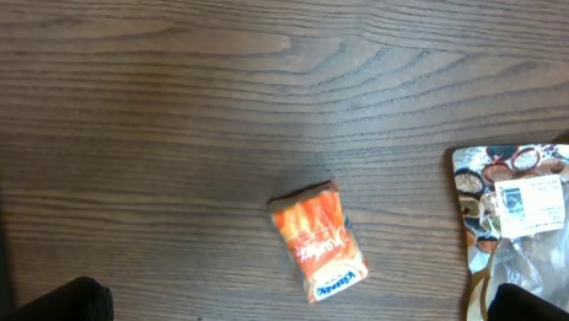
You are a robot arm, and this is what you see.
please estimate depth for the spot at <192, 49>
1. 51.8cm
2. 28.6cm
2

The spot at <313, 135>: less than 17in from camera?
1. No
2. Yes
2

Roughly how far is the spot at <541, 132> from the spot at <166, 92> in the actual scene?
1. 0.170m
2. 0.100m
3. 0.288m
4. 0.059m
3

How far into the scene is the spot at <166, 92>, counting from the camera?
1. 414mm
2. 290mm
2

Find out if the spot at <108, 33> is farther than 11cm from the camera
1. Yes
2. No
1

